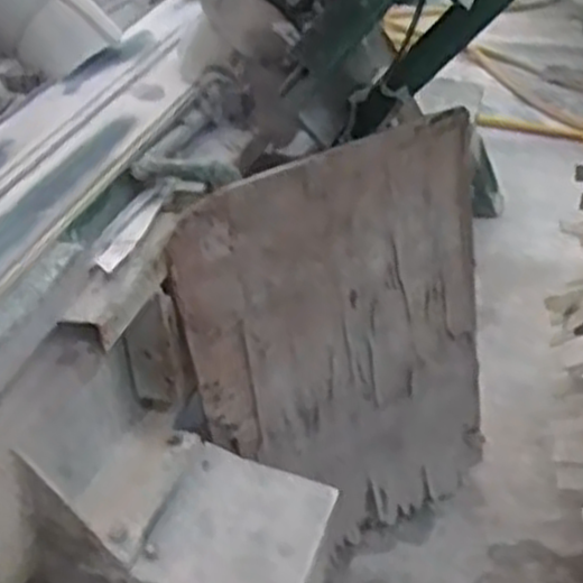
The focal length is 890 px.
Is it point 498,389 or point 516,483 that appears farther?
point 498,389

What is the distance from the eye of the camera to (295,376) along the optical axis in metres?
1.476

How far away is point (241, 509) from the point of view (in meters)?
1.286

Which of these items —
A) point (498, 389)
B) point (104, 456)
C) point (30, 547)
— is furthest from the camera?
point (498, 389)

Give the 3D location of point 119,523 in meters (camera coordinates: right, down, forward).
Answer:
(-0.239, 0.322, 1.218)

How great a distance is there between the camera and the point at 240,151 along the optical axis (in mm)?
1557

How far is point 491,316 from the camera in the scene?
7.375ft

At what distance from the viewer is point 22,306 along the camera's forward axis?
1062 millimetres

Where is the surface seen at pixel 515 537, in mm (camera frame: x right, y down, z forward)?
(416, 458, 1644)

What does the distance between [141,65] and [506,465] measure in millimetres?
1099

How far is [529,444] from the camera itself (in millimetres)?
1858

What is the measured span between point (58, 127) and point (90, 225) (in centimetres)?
35.4

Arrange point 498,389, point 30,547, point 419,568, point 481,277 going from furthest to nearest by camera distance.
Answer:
point 481,277 → point 498,389 → point 419,568 → point 30,547

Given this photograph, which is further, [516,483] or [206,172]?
[516,483]

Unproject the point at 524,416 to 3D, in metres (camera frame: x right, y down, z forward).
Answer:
(0.510, 0.275, 1.950)

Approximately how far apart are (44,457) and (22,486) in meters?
0.050

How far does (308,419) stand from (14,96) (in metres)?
0.845

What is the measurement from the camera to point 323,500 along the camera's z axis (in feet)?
4.301

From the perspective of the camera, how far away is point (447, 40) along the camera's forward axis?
1351mm

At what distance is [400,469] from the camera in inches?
65.14

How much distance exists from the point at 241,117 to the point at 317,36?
1.141 feet

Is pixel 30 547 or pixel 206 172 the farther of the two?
pixel 206 172

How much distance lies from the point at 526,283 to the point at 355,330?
1.038m
